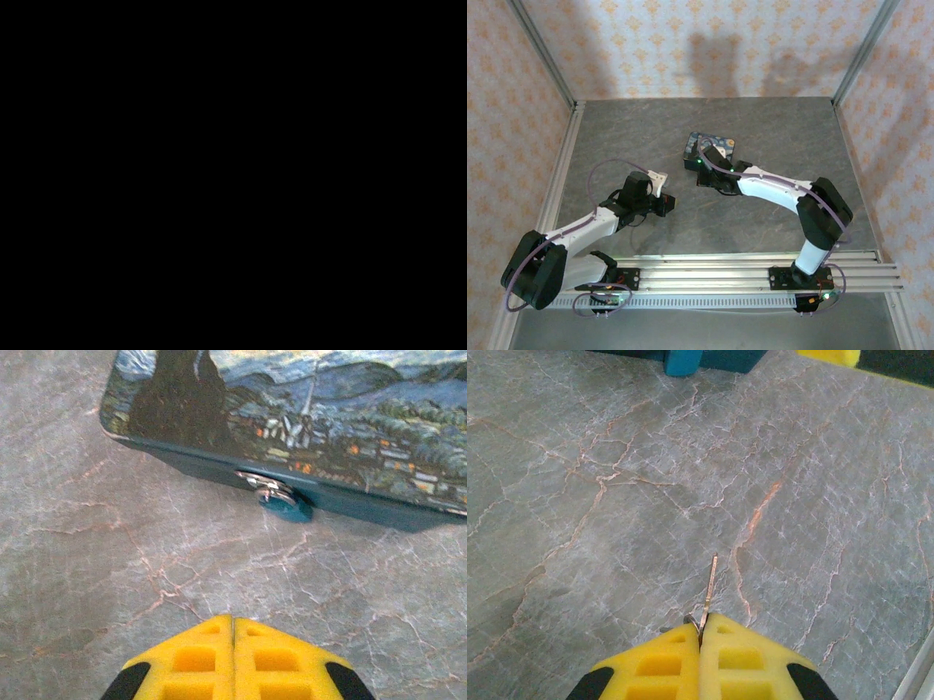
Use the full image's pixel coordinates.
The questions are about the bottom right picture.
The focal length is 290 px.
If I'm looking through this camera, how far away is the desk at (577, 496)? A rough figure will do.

About 0.15 m

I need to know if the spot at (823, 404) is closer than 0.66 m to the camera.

Yes

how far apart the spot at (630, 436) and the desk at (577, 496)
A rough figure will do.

About 0.05 m

